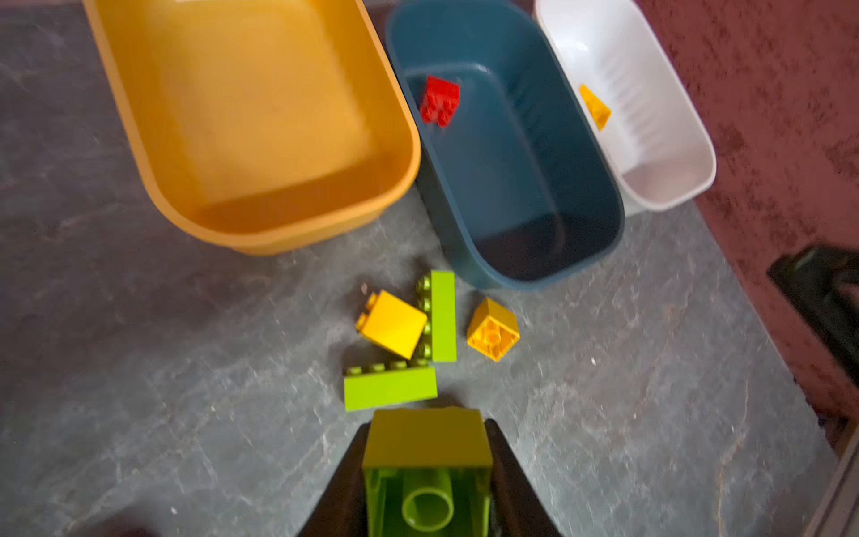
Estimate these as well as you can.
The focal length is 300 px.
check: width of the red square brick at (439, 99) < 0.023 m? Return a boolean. false
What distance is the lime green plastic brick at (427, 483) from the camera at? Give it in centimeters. 7.2 cm
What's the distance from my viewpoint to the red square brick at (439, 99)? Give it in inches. 10.8 in
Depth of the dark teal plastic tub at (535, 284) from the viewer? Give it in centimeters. 21.9 cm
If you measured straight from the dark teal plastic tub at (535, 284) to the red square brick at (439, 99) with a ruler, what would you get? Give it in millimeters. 178 mm
